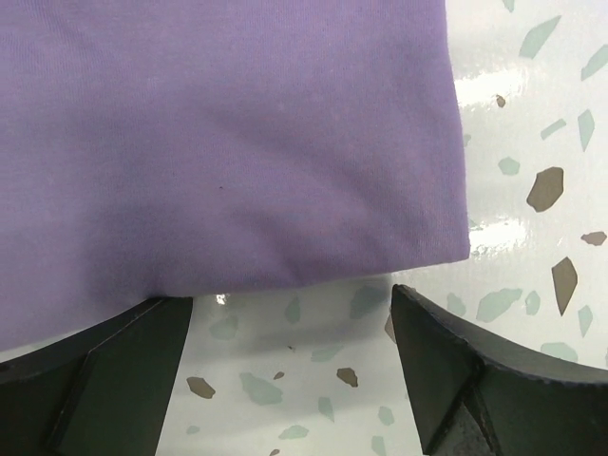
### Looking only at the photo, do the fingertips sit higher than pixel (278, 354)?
Yes.

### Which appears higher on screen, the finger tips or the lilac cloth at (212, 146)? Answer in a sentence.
In the image, the lilac cloth at (212, 146) appears higher than the finger tips.

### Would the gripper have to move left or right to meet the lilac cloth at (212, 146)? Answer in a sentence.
Compared with the jaws, the lilac cloth is off to the left.

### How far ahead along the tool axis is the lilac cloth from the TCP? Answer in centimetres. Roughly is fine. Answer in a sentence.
The lilac cloth lies ahead of the gripper tips, along the gripper axis, by 3 centimetres.

